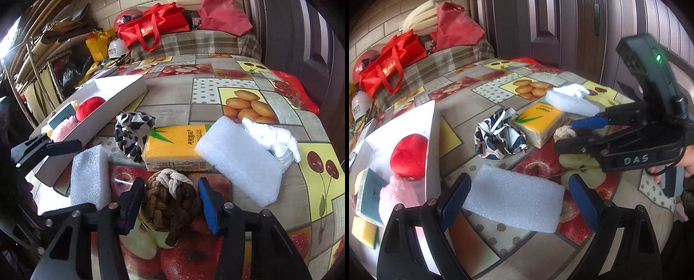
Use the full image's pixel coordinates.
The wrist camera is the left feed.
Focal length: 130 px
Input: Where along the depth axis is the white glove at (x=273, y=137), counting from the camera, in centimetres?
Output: The camera is separated from the white glove at (x=273, y=137) by 10.9 centimetres.
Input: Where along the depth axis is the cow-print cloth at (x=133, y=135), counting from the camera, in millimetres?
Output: The distance from the camera to the cow-print cloth at (x=133, y=135) is 150 millimetres.
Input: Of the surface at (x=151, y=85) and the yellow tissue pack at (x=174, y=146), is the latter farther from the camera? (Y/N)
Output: N
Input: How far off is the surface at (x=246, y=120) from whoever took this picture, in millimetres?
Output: The depth of the surface at (x=246, y=120) is 128 millimetres.
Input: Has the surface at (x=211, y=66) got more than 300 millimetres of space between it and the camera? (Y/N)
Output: Y
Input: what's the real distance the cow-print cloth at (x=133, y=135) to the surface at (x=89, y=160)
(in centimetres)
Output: The real-world distance between the cow-print cloth at (x=133, y=135) and the surface at (x=89, y=160) is approximately 6.7 centimetres.
